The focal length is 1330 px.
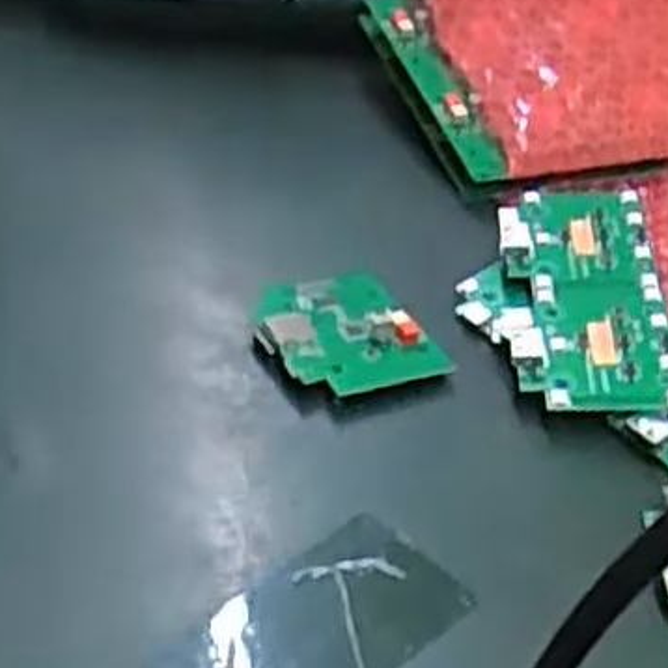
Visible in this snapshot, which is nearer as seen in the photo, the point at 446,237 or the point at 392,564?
the point at 392,564

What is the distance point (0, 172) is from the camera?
1.781 feet

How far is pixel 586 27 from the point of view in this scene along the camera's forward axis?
22.74 inches

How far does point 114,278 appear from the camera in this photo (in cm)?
47.5

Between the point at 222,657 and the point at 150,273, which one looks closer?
the point at 222,657

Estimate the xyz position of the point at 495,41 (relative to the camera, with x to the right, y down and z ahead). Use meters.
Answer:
(0.070, -0.127, 0.573)

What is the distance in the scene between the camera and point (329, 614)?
0.355 meters

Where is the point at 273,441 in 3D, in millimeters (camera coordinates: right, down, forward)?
(-18, 32, 408)

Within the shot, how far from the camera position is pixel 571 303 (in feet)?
1.491

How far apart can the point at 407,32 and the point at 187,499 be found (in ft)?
0.886

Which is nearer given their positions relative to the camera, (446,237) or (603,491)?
(603,491)

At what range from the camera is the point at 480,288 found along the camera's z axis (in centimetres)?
47.4

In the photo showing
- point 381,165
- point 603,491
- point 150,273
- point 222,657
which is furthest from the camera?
point 381,165

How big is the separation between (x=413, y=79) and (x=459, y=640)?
0.924ft

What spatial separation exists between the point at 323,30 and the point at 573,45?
120 millimetres

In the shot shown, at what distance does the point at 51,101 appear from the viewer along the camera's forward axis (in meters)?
0.585

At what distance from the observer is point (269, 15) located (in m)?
0.614

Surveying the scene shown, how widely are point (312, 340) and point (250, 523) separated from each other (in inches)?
3.14

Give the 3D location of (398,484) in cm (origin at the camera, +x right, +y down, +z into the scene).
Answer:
(1.9, 4.5, 40.2)

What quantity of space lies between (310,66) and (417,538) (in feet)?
0.958

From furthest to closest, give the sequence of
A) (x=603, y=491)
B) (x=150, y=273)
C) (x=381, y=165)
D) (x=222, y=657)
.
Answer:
(x=381, y=165), (x=150, y=273), (x=603, y=491), (x=222, y=657)

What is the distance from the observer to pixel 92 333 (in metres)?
0.441

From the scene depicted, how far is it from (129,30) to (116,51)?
1.1 centimetres
